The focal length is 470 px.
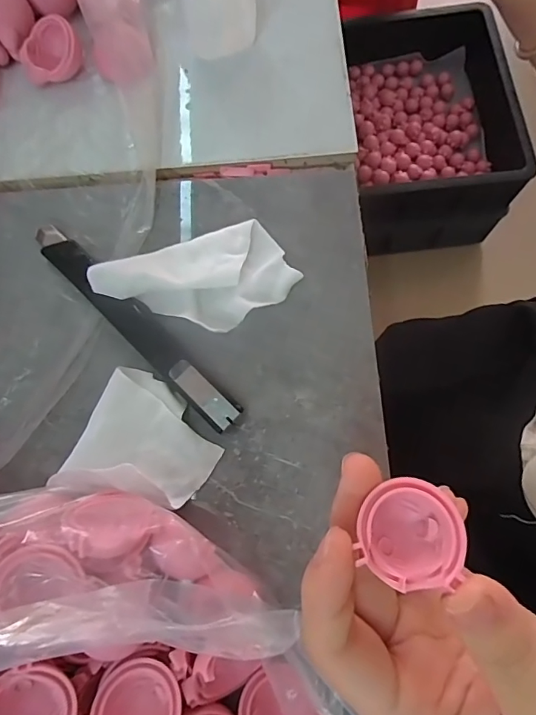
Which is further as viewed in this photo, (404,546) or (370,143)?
(370,143)

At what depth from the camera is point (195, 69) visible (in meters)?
0.250

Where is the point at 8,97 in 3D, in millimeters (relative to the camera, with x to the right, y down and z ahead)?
(-138, -138, 248)

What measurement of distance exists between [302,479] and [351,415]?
0.035 m

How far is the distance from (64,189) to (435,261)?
3.143 feet

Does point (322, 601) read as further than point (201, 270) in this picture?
No

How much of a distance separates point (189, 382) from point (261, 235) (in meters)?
0.080

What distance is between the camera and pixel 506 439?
1.179 ft

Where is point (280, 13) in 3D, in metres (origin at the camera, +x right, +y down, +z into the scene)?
(0.007, -0.191, 0.260)

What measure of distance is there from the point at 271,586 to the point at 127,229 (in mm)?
174

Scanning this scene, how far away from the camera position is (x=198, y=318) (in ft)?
0.681

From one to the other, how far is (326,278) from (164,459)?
0.110 m

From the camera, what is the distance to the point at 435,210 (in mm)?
905

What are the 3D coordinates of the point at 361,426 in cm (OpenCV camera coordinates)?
(4.1, 3.0, 20.3)

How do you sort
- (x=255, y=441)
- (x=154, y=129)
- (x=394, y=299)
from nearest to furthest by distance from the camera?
1. (x=255, y=441)
2. (x=154, y=129)
3. (x=394, y=299)

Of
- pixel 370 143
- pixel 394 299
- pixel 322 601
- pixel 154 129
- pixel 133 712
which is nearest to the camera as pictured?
pixel 322 601

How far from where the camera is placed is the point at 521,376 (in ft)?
1.190

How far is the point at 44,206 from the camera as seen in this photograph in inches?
9.19

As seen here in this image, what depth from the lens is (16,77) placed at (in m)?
0.249

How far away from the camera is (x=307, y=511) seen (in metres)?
0.195

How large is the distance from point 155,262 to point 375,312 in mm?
843

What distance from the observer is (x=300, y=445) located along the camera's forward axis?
7.91 inches

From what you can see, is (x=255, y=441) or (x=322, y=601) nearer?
(x=322, y=601)
